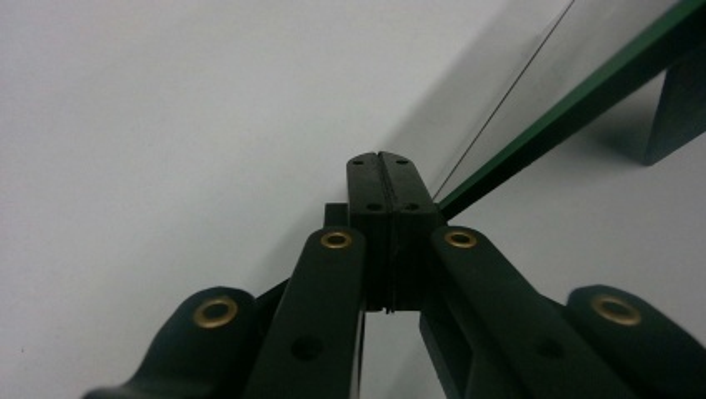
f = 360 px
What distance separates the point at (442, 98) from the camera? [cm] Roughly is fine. ~17 cm
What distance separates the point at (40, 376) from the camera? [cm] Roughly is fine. ~11 cm
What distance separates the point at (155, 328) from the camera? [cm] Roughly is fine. ~11 cm
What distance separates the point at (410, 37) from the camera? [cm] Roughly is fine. ~20 cm
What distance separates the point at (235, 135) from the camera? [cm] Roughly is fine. ~16 cm
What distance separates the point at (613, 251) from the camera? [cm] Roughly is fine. ~13 cm
